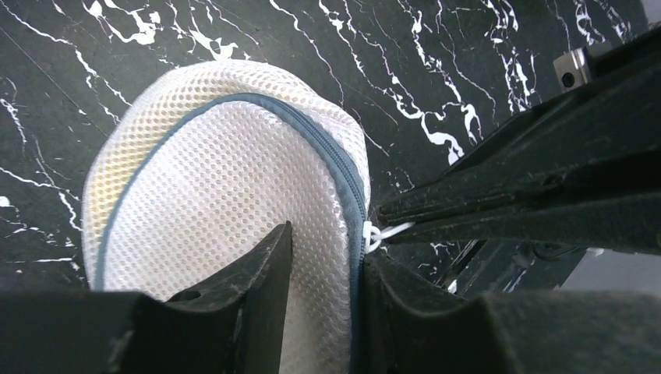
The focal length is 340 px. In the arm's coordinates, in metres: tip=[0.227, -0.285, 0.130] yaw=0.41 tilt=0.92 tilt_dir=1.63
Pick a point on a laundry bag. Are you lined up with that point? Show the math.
Laundry bag: at (232, 156)
Where the gripper would land if lowered vertically: (260, 210)
Offset right in the image ≈ -0.033 m
Offset up in the image ≈ 0.034 m
Image right, in the arm's axes = (cos(yaw), sin(yaw)) = (cos(0.41), sin(0.41)) = (0.917, 0.399)
Image up, in the arm's axes = (-sin(yaw), cos(yaw)) = (-0.399, 0.917)
Move = offset right · image right + offset up · image up = -0.033 · (0.917, 0.399) + 0.034 · (-0.399, 0.917) = (-0.044, 0.018) m
New position = tip + move = (0.227, -0.285) + (-0.044, 0.018) = (0.183, -0.267) m
Length of the move = √((-0.044)² + 0.018²) = 0.048 m
Lined up (within 0.02 m)? 0.048 ≥ 0.02, so no
